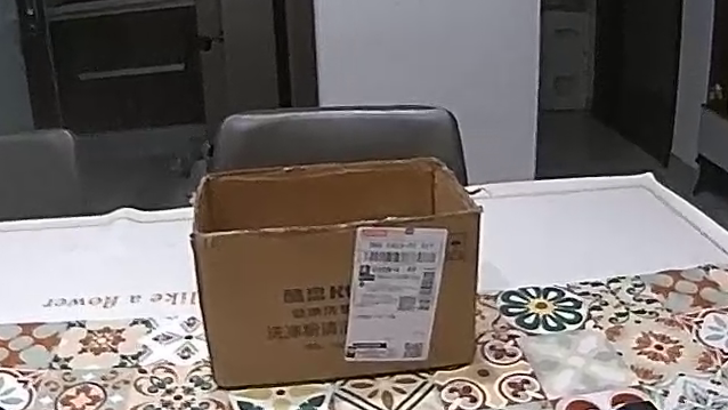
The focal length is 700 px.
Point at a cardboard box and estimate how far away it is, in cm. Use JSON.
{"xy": [275, 238], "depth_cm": 54.3}
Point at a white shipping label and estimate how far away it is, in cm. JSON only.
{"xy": [396, 258], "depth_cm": 55.8}
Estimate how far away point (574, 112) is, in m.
3.84
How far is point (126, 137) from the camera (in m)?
3.66
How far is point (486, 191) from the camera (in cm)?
98.1
